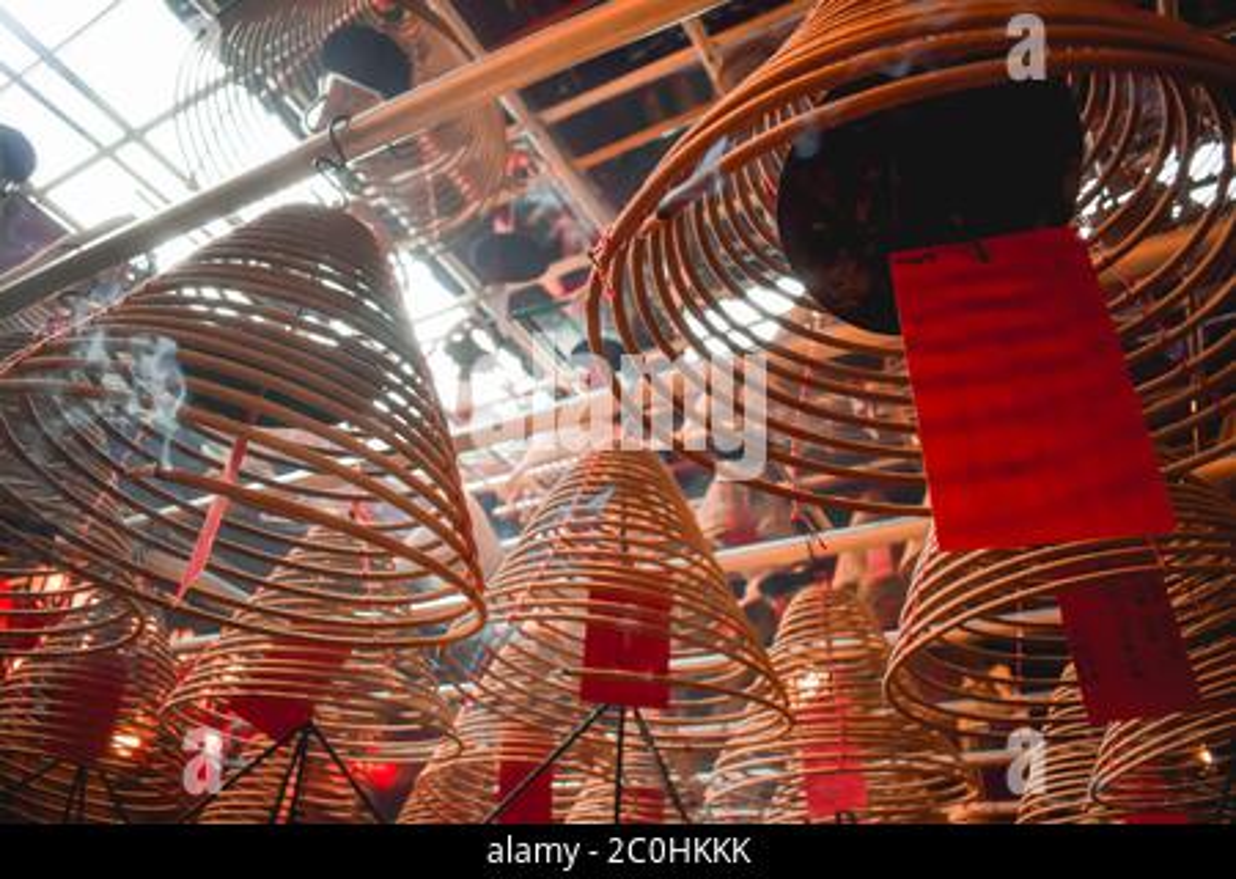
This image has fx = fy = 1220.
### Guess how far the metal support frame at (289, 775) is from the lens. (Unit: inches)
90.5 inches

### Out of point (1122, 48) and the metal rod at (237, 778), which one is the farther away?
the metal rod at (237, 778)

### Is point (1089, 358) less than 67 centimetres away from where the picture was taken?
no

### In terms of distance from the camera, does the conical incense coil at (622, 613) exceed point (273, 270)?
yes

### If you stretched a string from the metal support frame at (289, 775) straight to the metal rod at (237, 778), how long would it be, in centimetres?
30.7 centimetres

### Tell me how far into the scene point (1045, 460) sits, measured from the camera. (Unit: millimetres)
1347 millimetres

